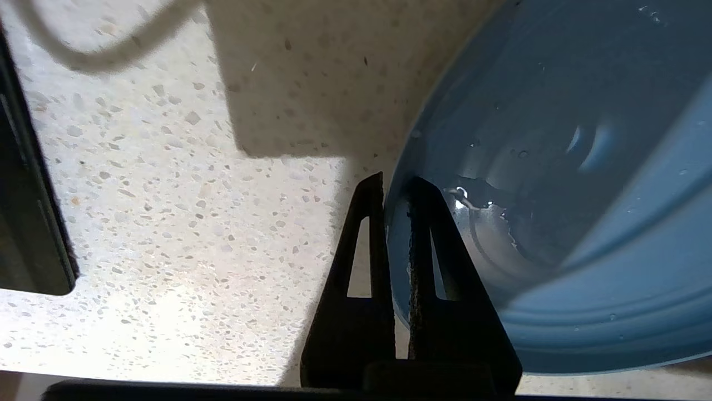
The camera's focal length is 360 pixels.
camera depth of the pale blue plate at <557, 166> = 13.0 centimetres
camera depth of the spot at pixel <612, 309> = 17.2 centimetres
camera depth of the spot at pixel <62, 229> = 14.7 centimetres
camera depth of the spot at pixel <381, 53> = 11.4 centimetres
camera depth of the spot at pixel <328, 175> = 13.9 centimetres
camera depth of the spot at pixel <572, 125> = 12.1 centimetres
